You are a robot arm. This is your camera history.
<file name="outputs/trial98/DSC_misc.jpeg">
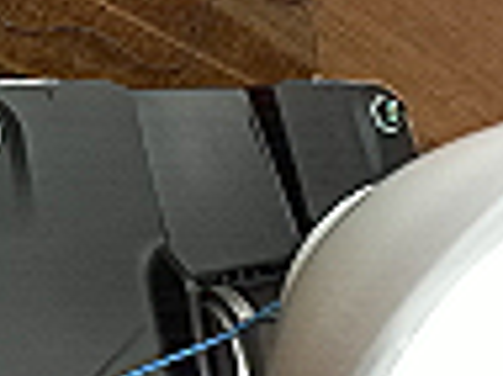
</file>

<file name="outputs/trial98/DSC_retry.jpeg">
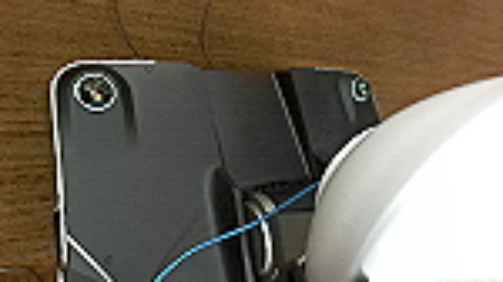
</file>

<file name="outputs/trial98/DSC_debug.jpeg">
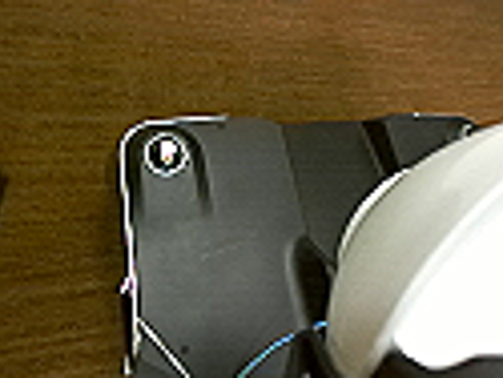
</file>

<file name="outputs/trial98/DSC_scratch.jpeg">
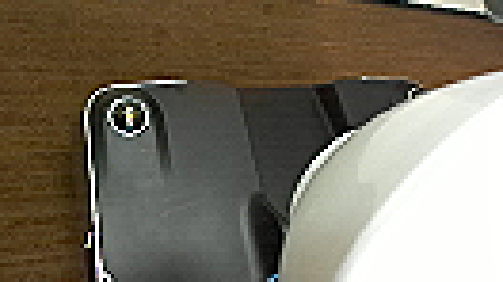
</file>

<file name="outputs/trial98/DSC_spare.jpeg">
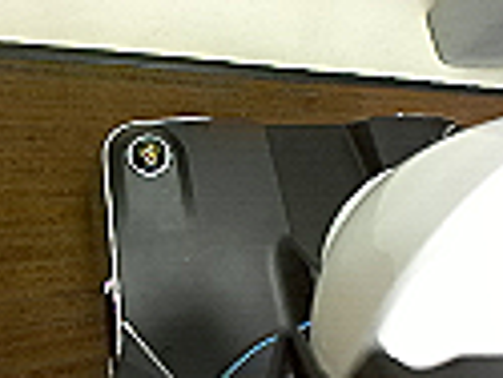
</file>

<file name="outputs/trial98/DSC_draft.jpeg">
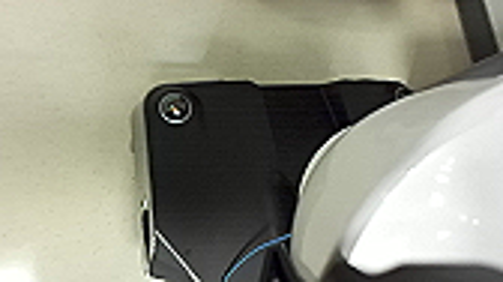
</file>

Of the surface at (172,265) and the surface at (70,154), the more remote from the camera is the surface at (70,154).
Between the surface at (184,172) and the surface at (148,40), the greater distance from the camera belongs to the surface at (148,40).
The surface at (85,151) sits 0.678m from the camera.
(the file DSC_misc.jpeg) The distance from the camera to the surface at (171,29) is 0.888m.
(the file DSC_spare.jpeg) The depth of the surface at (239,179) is 0.503m.
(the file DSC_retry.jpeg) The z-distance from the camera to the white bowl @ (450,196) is 0.102m.
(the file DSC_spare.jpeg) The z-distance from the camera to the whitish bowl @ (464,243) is 0.106m.
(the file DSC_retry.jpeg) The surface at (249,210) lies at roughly 0.434m from the camera.
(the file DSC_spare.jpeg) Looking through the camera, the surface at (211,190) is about 0.485m away.
